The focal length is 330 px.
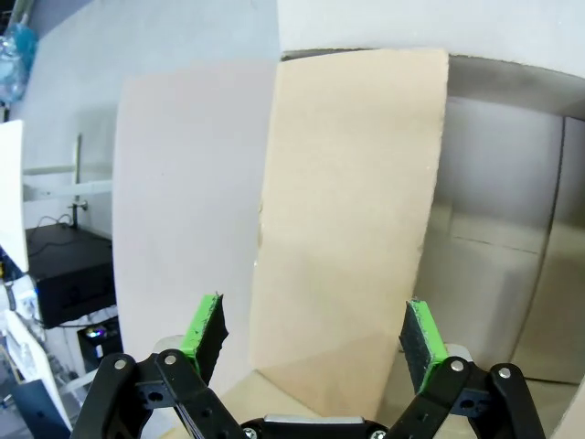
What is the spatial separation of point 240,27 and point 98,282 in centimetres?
133.9

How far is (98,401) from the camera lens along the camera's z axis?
0.074m

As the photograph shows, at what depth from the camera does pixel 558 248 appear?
0.725ft

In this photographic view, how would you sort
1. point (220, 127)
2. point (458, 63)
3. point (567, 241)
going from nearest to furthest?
point (458, 63) < point (567, 241) < point (220, 127)

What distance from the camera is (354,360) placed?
0.600 feet

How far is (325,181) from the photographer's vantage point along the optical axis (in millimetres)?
190

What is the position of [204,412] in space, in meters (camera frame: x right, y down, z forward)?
(-0.023, 0.049, 0.075)

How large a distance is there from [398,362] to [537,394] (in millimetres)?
162

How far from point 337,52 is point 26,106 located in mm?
3688

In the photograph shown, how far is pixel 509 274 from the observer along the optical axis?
24.8cm

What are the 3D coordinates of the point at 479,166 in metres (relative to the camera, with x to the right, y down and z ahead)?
(0.160, -0.049, 0.251)

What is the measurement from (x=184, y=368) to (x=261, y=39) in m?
1.394

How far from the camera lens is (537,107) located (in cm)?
21.0

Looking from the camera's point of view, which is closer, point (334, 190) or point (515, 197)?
point (334, 190)

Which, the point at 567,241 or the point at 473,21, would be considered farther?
the point at 567,241

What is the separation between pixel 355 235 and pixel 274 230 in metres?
0.066

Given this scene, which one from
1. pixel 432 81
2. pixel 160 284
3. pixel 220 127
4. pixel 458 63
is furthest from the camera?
pixel 160 284

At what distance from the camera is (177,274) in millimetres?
436

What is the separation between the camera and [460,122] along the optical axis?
253 mm

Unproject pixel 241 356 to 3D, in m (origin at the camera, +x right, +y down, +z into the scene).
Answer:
(-0.066, 0.171, 0.405)

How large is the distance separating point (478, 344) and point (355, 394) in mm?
161

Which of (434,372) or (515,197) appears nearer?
(434,372)

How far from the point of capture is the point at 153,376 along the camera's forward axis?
0.091m
